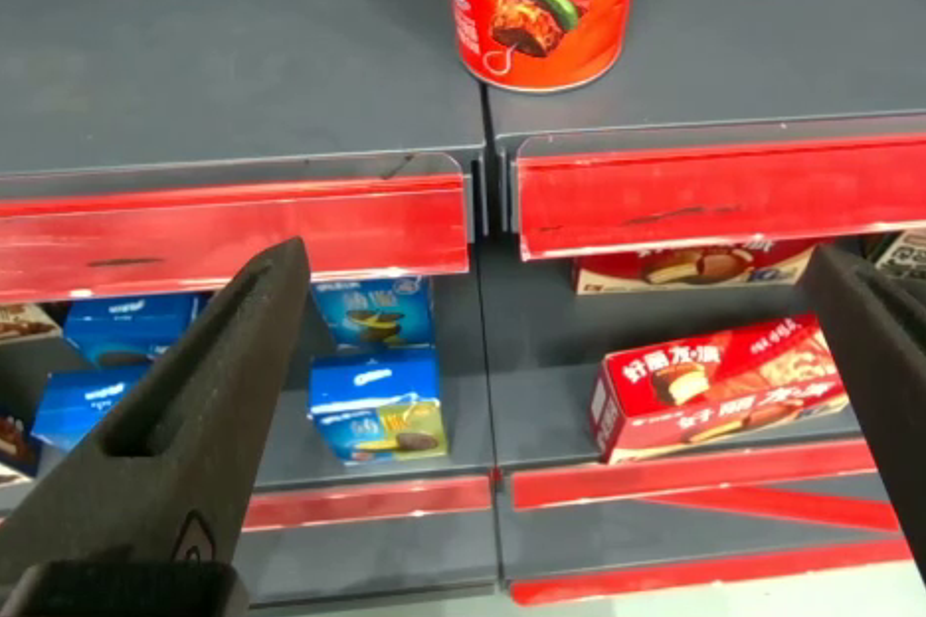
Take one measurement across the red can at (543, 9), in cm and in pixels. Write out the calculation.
Actual span ≈ 7.0 cm
Endpoints: (454, 9), (628, 9)
Apparent span = 628 - 454 = 174 px
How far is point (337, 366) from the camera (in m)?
0.507
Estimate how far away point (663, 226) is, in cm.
27.6
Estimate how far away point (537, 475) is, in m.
0.599
